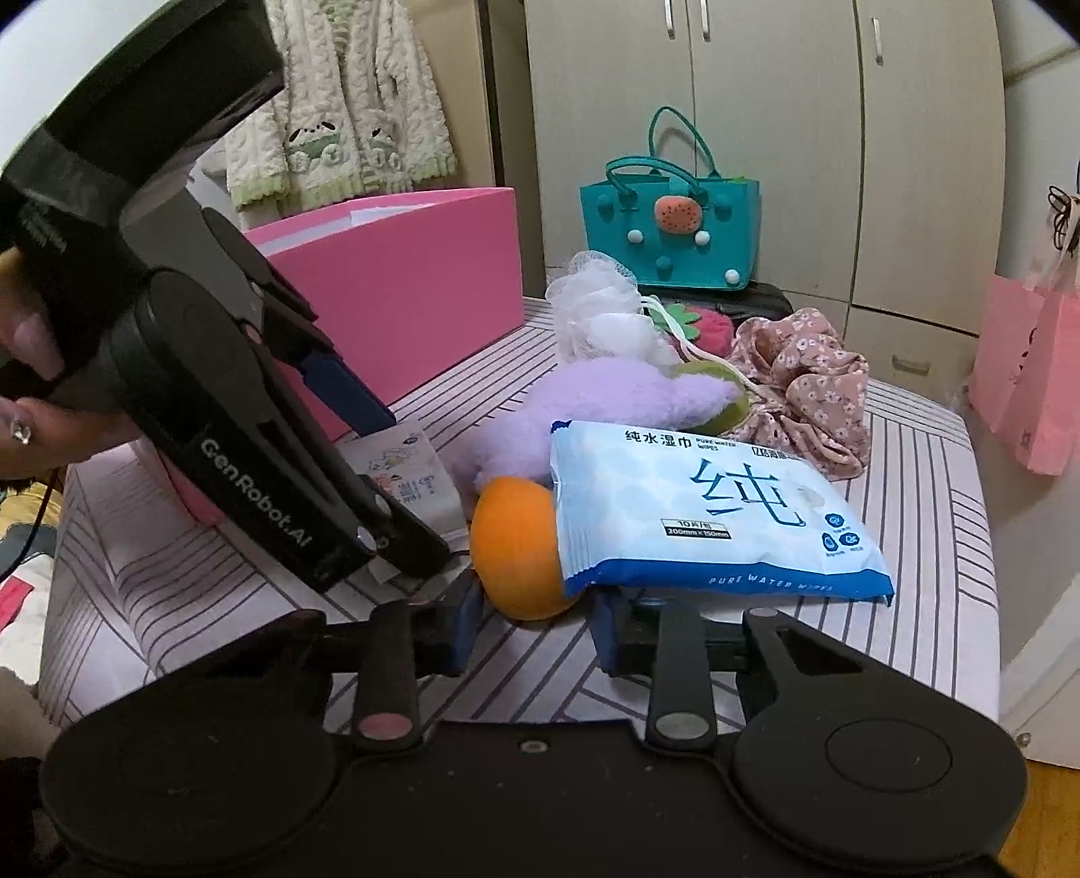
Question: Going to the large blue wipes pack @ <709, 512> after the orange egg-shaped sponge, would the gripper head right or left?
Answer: right

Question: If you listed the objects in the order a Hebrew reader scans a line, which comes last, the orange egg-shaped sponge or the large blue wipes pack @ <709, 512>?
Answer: the orange egg-shaped sponge

